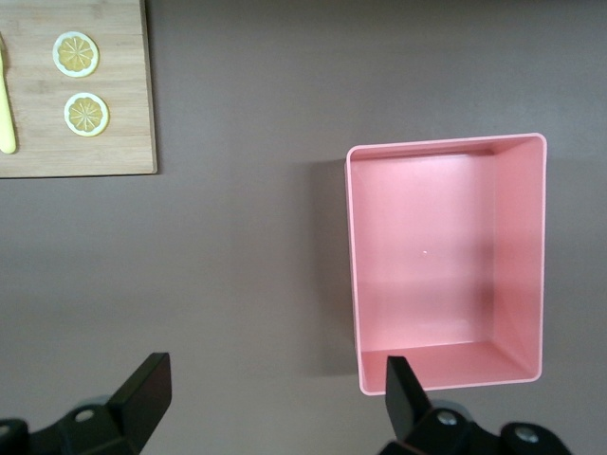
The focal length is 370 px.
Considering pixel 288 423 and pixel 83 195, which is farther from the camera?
pixel 288 423

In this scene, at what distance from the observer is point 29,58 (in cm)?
49.6

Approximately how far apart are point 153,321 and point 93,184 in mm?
223

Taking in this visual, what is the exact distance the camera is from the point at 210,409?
583 mm

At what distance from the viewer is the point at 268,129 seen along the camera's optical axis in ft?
1.730

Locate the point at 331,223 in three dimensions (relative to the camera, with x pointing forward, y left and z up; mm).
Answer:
(547, -38, 9)

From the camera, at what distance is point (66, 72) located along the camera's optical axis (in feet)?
1.632

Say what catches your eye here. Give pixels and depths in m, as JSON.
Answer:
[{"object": "pink bin", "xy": [445, 261], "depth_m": 0.559}]

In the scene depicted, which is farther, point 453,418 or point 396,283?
point 396,283

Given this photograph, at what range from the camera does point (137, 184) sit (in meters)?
0.533

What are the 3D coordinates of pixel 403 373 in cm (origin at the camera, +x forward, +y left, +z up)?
(13.1, -3.5, -5.2)

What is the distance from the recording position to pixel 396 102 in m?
0.526

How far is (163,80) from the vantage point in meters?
0.515

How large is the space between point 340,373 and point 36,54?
2.082 feet

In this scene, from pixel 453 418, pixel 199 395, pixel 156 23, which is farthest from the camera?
pixel 199 395

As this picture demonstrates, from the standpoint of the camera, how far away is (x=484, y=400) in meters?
0.592

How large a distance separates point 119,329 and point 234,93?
39.6cm

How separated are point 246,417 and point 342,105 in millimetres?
507
